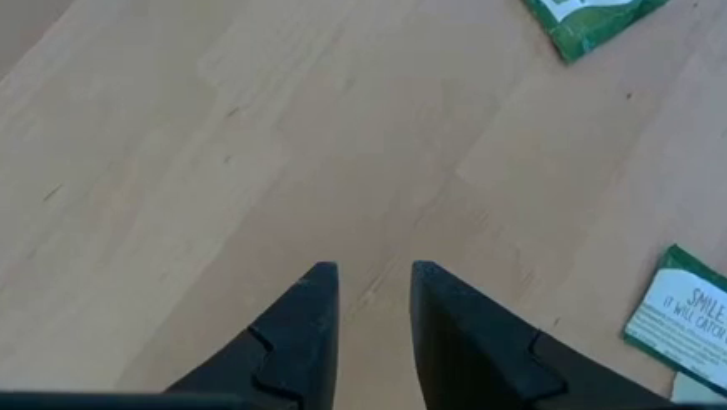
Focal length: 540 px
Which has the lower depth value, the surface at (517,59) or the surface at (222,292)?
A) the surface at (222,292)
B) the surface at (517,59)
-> A)
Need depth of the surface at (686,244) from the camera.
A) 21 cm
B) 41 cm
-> A)
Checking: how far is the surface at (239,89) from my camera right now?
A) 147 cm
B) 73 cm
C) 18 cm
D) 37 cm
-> C)
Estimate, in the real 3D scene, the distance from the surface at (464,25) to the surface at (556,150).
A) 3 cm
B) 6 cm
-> B)
